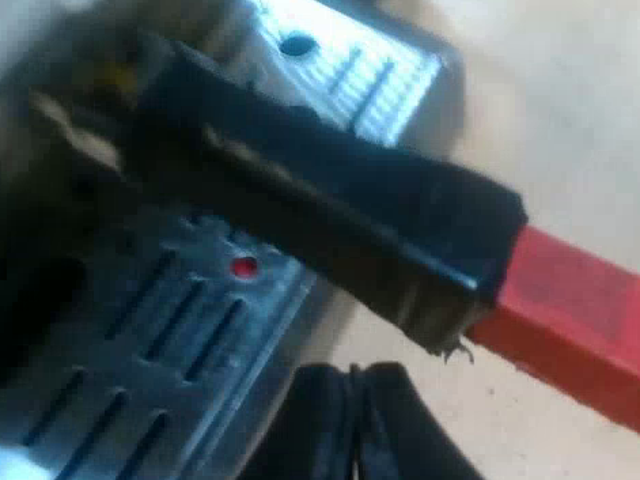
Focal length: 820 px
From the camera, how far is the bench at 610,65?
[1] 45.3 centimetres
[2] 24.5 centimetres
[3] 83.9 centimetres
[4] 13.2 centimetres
1
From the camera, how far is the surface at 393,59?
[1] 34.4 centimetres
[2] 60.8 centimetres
1
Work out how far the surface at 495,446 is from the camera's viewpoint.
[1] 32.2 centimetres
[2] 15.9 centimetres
1
